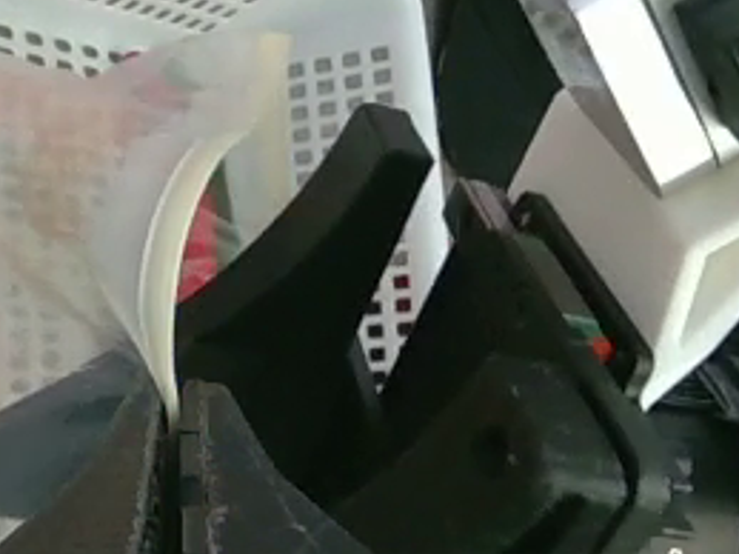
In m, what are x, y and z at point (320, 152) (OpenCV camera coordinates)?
(-0.023, -0.058, 0.526)

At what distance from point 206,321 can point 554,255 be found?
6.7cm

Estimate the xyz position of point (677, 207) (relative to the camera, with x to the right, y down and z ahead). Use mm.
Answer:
(44, -10, 170)

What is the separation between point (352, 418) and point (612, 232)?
0.069m

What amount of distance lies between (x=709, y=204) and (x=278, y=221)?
85 millimetres

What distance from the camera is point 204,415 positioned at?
120 mm

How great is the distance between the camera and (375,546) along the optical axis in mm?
165

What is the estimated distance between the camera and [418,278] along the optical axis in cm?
50.3

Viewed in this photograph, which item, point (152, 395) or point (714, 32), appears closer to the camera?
point (152, 395)

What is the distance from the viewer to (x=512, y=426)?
15.1 centimetres

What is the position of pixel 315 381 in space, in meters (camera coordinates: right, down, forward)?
(-0.011, 0.021, 0.228)

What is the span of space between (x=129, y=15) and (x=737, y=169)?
36.8 centimetres

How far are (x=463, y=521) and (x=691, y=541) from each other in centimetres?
6.3

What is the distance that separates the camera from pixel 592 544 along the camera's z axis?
15.0cm

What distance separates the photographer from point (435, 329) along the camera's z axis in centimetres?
20.5

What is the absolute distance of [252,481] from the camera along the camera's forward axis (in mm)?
101

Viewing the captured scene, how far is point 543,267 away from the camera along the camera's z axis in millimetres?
184

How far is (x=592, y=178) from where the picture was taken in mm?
188
